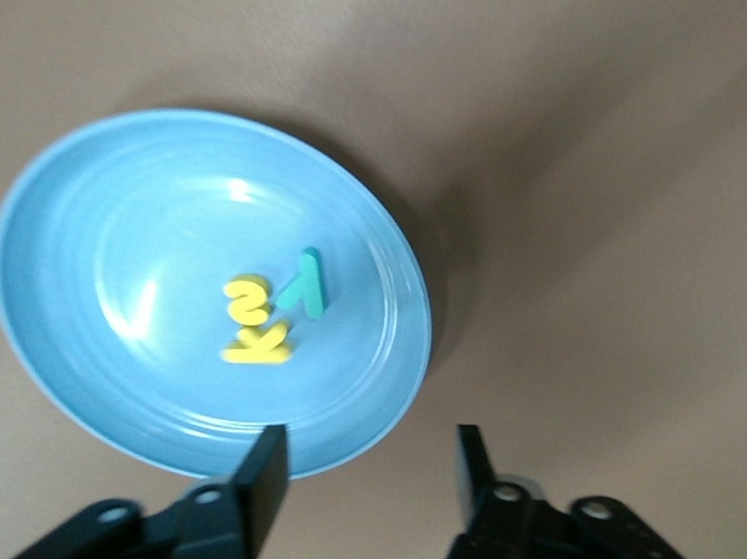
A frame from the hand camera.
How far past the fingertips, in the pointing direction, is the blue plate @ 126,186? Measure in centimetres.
5.2

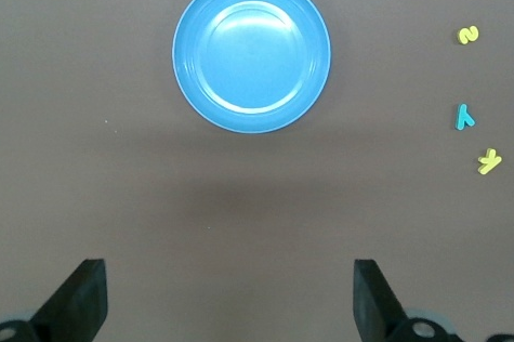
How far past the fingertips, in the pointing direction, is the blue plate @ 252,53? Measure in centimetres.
38.6

